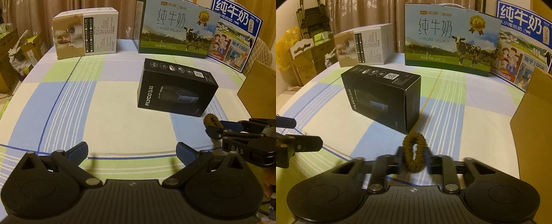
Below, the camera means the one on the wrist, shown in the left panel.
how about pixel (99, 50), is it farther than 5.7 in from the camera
Yes.

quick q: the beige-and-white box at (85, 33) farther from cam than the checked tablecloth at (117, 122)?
Yes.

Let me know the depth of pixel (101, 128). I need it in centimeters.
20.7 cm.

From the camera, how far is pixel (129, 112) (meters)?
0.237 m.

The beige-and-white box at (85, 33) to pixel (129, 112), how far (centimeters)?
25.9 cm.

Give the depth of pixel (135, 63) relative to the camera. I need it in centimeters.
35.4 cm.

